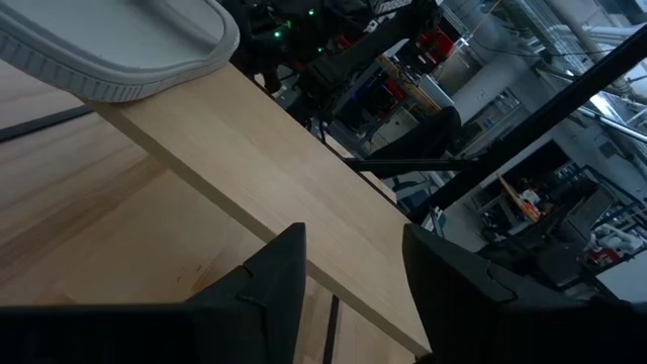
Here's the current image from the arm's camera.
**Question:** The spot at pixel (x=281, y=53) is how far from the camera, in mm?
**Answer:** 530 mm from the camera.

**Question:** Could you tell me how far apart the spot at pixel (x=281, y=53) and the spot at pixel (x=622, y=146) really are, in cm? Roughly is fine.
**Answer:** It comes to 470 cm.

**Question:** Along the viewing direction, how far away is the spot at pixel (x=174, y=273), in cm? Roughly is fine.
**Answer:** Estimated at 32 cm.

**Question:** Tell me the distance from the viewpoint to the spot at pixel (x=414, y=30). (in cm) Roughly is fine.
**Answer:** About 68 cm from the camera.

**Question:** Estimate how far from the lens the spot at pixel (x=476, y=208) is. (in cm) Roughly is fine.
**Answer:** Somewhere near 408 cm.

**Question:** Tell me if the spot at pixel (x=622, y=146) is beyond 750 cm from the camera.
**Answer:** no

